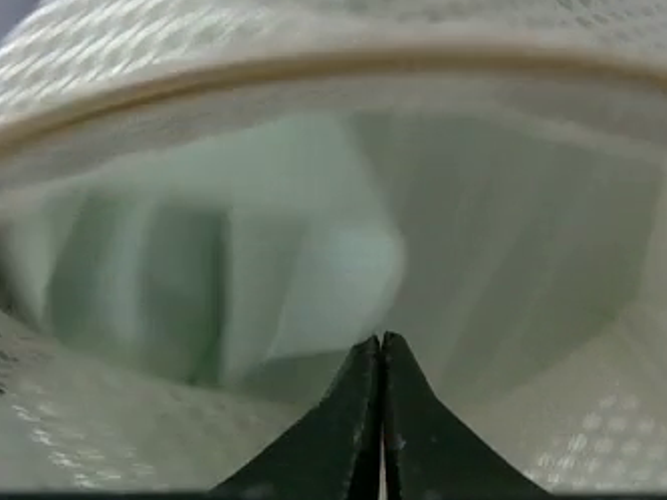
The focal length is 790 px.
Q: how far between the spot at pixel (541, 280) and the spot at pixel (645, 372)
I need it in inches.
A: 1.4
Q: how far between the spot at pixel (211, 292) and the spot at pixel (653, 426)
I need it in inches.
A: 4.2
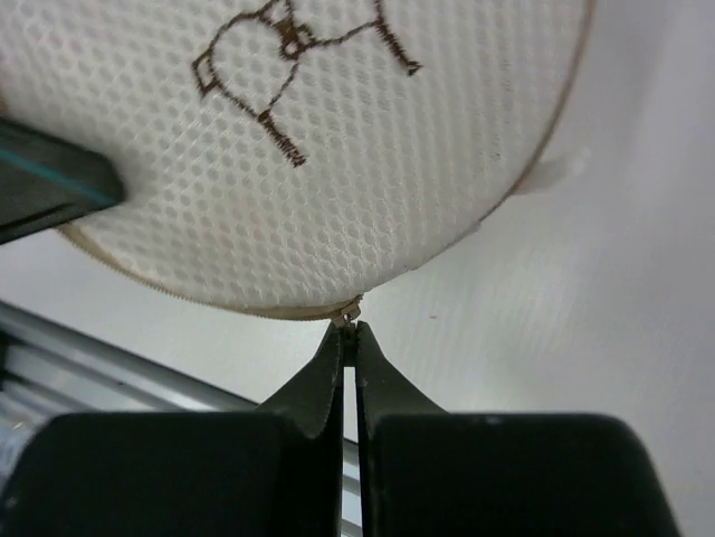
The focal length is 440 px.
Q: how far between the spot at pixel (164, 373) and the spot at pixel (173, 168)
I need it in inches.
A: 9.4
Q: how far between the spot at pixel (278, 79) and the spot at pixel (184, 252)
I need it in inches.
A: 2.0
